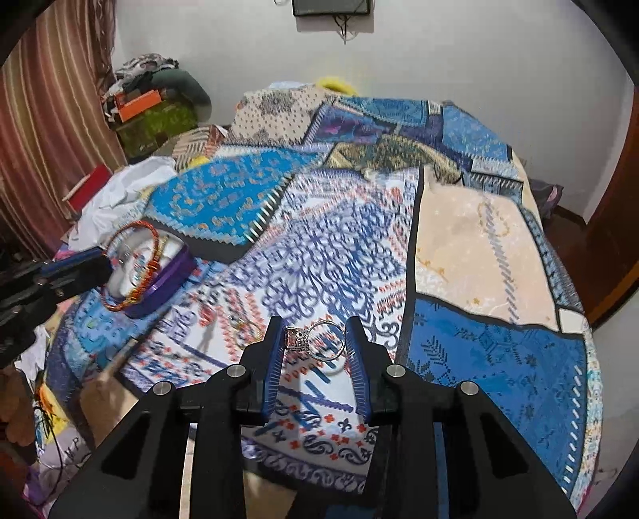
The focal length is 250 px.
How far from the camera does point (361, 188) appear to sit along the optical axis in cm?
23.9

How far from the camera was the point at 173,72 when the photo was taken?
1004 mm

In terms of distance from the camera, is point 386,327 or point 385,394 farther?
point 386,327

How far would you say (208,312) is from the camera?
0.163 meters

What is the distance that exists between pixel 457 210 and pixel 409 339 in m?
0.173

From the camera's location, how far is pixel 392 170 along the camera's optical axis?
366 mm

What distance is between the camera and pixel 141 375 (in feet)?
0.404

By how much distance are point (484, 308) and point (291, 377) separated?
5.96 inches

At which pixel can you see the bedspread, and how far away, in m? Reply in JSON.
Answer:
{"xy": [479, 260], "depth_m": 0.194}

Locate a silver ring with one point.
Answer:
(319, 339)

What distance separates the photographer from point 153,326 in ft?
0.517

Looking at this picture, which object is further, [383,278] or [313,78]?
[313,78]

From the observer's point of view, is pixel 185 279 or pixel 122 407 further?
pixel 185 279

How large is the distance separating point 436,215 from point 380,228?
0.076 meters

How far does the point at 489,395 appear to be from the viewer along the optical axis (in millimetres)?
102

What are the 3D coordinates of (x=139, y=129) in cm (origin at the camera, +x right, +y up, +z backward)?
(-109.2, 85.1, -110.8)

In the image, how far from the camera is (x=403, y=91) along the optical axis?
104.2cm

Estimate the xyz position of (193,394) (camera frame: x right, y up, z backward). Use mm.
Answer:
(-37, -40, -63)

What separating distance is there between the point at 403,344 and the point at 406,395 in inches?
3.07
